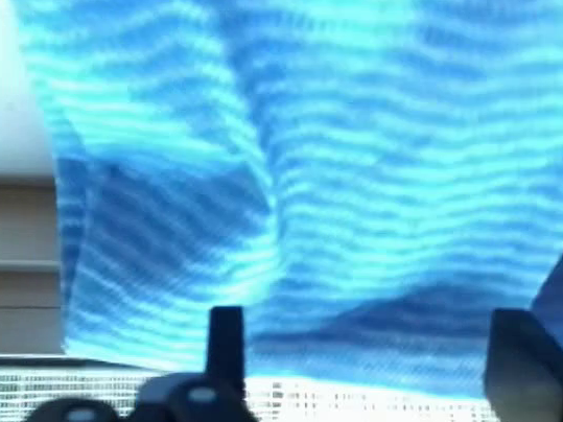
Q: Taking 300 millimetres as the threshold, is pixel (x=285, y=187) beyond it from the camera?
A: no
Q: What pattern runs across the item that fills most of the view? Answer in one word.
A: Stripes
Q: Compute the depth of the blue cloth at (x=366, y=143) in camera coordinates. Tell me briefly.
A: About 164 millimetres from the camera.
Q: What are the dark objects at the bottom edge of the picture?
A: The gripper's fingers
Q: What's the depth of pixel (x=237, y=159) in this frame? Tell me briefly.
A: 165 millimetres or so.
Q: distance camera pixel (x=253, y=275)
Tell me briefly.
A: The camera is 181 millimetres from pixel (x=253, y=275).
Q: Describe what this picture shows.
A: A blue striped cloth fills most of the view above a white woven-looking surface, with the dark parts of a gripper along the bottom edge.
